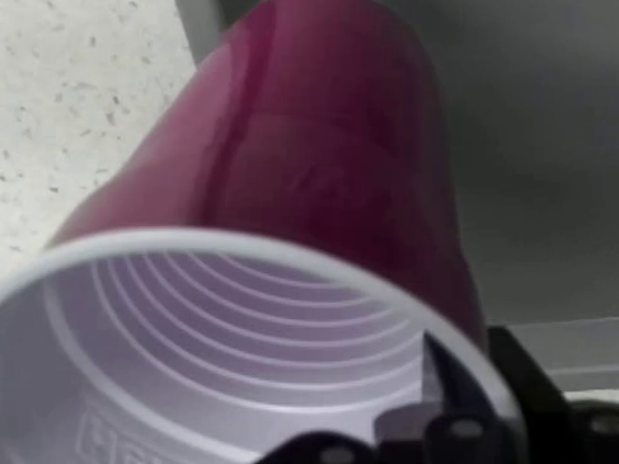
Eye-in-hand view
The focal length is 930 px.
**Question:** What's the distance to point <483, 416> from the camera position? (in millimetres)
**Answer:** 129 millimetres or so.

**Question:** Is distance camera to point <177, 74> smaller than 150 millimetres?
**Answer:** No

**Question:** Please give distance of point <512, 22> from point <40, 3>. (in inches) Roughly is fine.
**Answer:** Somewhere around 5 inches.

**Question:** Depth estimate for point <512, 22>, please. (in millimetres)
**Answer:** Close to 264 millimetres.

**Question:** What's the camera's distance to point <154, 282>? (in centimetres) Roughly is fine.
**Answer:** That's 20 centimetres.

